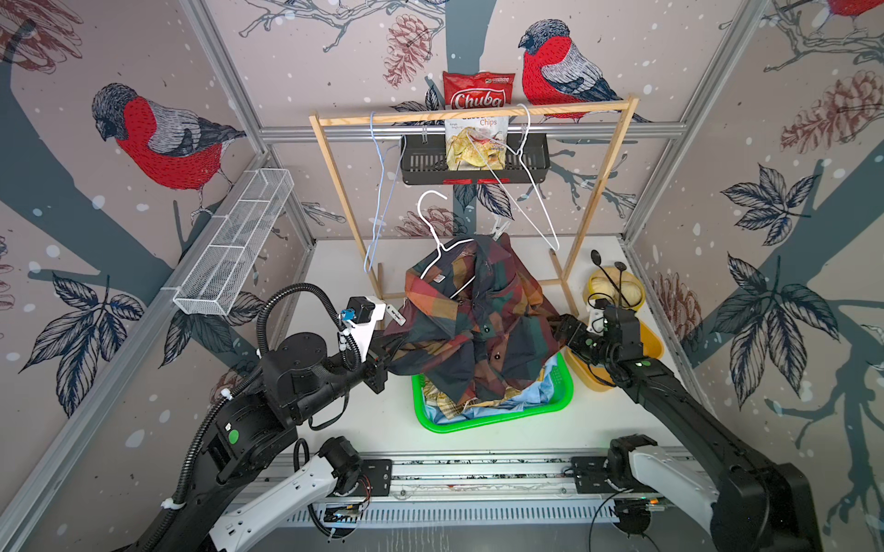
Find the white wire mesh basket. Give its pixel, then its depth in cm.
(222, 257), 76.4 cm
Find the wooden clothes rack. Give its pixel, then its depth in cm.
(372, 273), 96.3 cm
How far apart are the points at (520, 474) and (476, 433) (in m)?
0.152
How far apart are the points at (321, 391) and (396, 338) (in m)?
0.142
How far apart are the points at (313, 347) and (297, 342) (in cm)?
2.3
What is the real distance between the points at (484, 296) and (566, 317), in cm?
20.6
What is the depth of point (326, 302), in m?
0.436
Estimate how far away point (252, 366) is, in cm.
93.5
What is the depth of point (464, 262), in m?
0.684
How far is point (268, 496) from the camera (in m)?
0.557
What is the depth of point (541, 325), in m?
0.758
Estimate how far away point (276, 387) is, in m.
0.388
